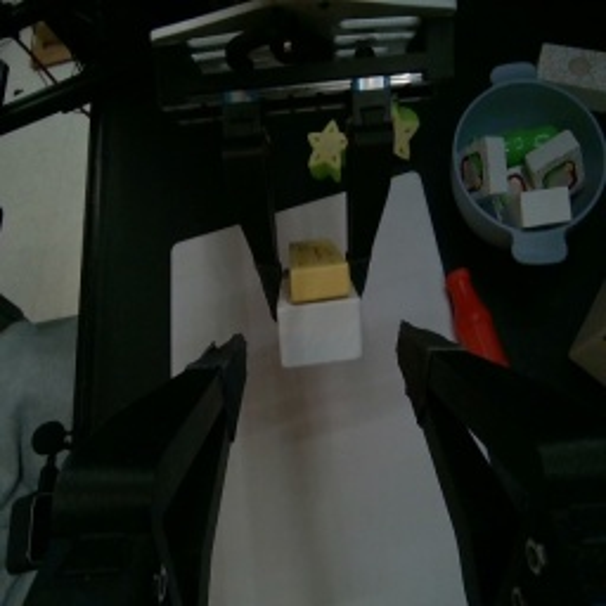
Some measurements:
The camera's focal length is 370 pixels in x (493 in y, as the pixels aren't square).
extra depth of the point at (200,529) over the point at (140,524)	33 mm
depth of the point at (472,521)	101 mm
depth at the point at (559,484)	70 mm
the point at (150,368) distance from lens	395 mm
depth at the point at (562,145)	321 mm
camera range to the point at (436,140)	410 mm
